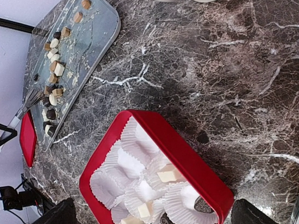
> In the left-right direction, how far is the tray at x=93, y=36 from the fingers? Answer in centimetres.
Roughly 13.4cm left.
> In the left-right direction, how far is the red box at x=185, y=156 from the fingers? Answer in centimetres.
Roughly 3.6cm right.
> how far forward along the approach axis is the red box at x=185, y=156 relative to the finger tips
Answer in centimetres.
Approx. 10.7cm.
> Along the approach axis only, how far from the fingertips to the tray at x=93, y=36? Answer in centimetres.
Around 34.8cm to go.
